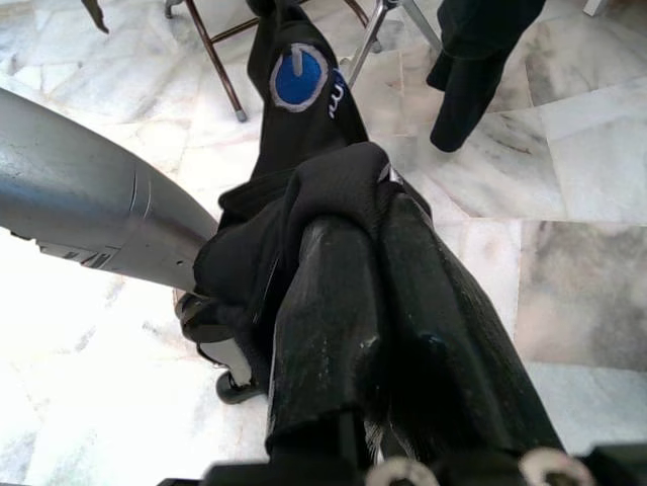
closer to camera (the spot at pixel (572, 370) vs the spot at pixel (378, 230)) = The spot at pixel (378, 230).
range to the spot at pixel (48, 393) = 805 millimeters.
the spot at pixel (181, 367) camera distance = 795 millimeters.
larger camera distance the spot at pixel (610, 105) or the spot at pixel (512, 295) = The spot at pixel (610, 105).
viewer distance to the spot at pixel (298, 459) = 61 millimeters.
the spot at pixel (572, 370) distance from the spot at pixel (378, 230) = 795 millimeters.
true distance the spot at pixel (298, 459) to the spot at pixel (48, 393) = 965 millimeters.
